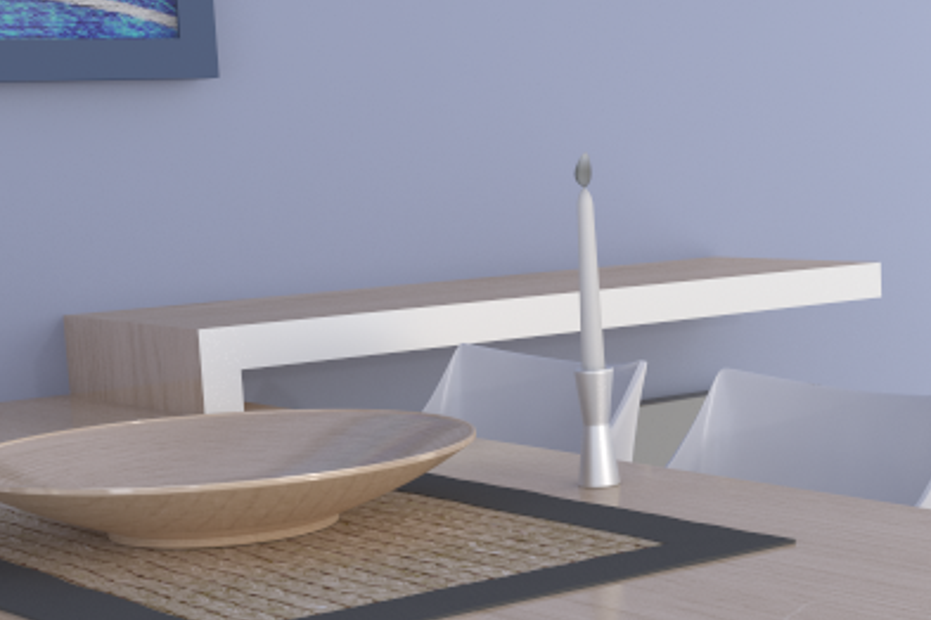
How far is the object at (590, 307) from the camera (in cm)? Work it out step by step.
Edges: (590, 163), (596, 489)
Real size ~ 34.0 cm
Apparent size = sqrt((596 - 590)**2 + (489 - 163)**2) = 326 px
Focal length ~ 2100 px
Depth = focal length * real size / apparent size = 2100 * 34.0 / 326 = 219.0 cm
